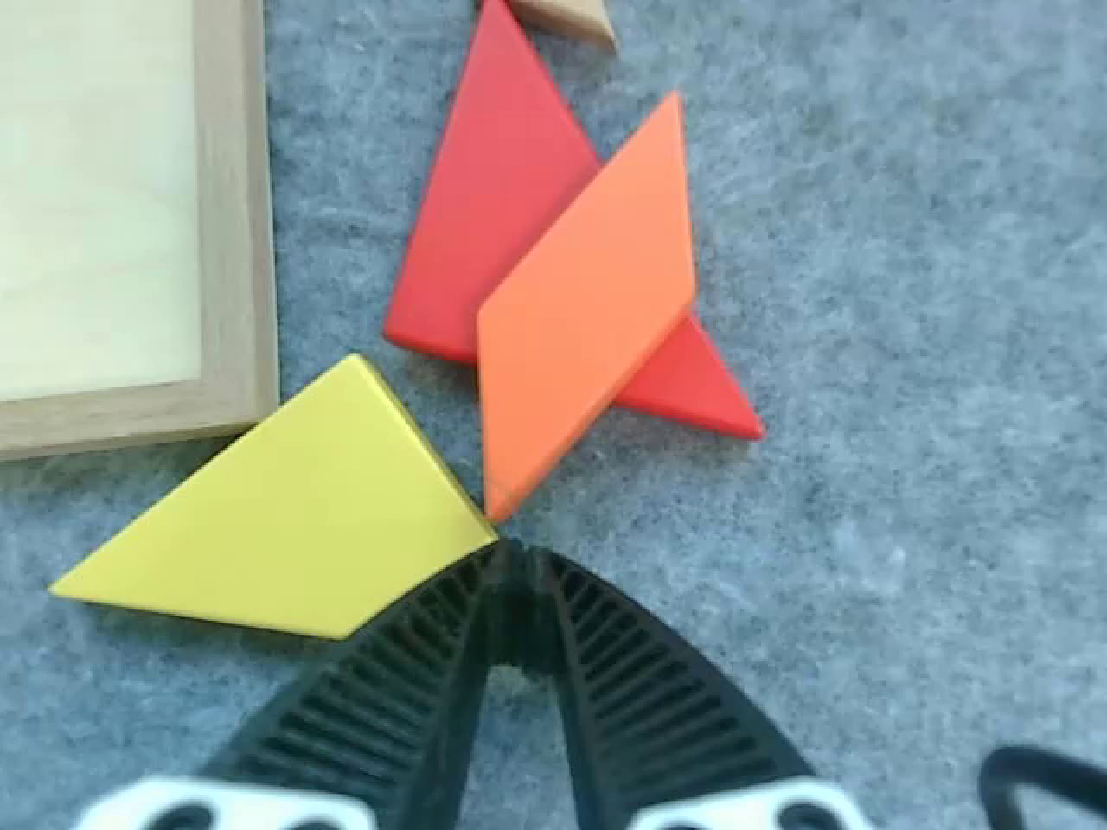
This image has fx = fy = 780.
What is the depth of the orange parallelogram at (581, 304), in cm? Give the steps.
Physical size ~ 2.7 cm
Edge pixels: (526, 255), (646, 362)
Apparent size = sqrt((646 - 526)**2 + (362 - 255)**2) = 161 px
Depth = focal length * physical size / apparent size = 780 * 2.7 / 161 = 13.1 cm
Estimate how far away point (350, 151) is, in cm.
15.3
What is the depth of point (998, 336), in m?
0.14
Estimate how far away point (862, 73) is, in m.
0.15
